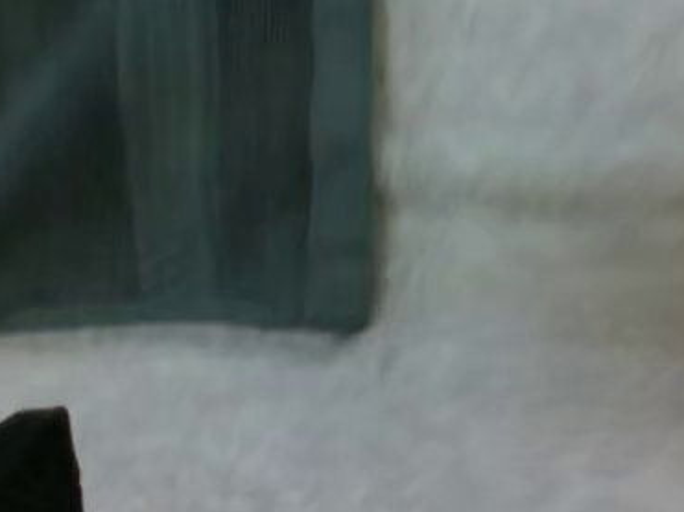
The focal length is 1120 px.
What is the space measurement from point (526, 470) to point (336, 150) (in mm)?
97

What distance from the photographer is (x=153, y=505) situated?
1.081ft

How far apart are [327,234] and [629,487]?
0.331ft

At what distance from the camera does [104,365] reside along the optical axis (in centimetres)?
33.2

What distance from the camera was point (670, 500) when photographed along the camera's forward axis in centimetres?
27.8

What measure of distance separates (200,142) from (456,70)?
0.07 m

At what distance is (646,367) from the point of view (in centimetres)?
27.8

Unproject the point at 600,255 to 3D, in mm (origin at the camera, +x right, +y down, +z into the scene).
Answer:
(65, 0, 280)

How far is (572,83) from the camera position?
0.913ft

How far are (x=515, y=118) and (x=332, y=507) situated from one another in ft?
0.38

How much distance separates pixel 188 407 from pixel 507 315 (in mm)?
97

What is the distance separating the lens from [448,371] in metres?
0.29

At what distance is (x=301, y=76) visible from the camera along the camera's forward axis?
0.30 meters

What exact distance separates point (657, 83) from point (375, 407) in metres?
0.11

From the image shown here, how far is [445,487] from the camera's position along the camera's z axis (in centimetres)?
29.6

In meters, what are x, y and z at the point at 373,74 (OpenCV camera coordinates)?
(0.008, -0.048, 0.295)

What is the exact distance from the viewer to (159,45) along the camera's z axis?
0.31m

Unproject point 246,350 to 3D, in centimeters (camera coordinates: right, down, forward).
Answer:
(-2.7, 2.6, 31.5)
